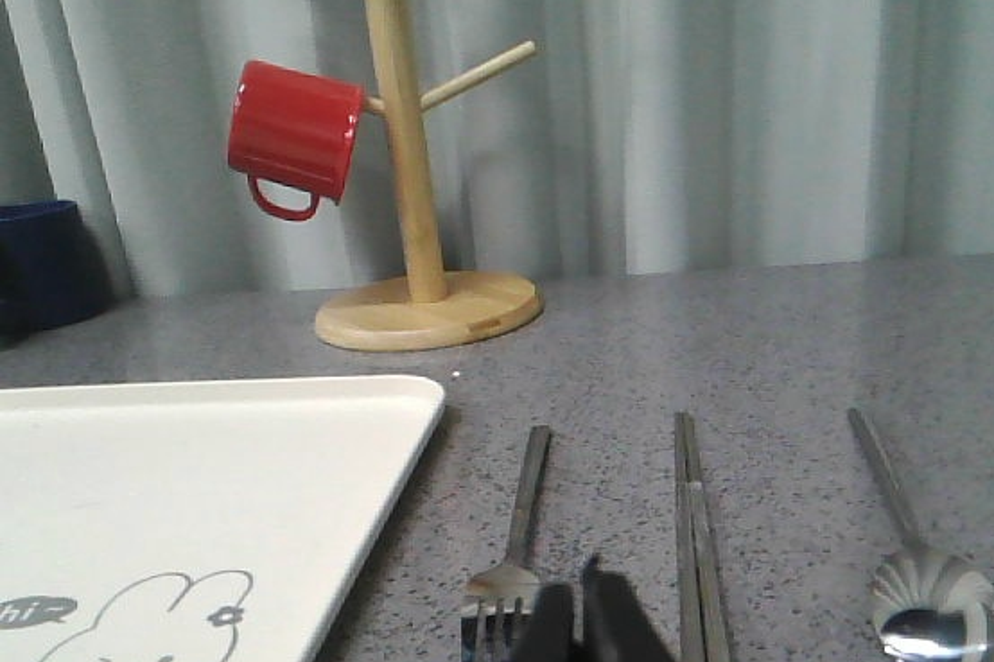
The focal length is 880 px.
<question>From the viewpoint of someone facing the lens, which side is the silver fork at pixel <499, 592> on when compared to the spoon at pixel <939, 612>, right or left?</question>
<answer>right</answer>
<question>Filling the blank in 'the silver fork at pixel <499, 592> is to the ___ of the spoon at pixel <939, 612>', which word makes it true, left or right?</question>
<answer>left</answer>
